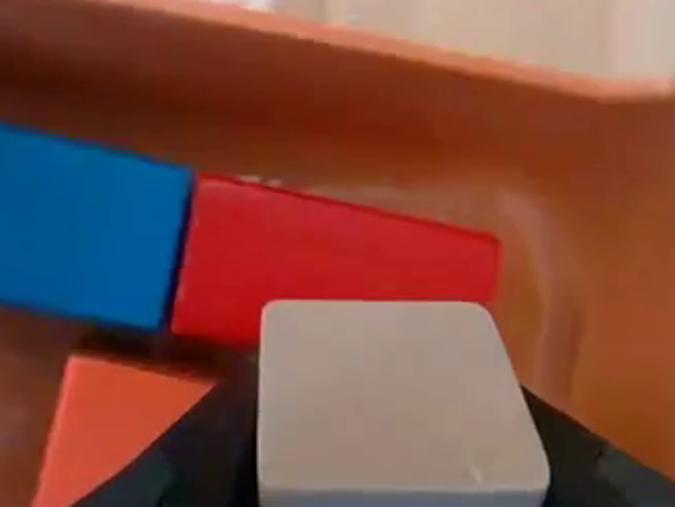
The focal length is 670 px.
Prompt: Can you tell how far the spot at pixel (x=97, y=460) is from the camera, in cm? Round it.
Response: Approximately 11cm.

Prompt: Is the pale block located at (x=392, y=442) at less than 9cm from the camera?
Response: yes

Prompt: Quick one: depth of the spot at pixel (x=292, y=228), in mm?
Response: Its depth is about 116mm.

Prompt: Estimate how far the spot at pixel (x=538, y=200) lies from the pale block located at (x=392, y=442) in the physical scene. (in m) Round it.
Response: Roughly 0.10m in a straight line.

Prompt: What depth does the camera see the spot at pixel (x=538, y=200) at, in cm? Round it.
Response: It's 16cm away.

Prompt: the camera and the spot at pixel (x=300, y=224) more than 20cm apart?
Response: no

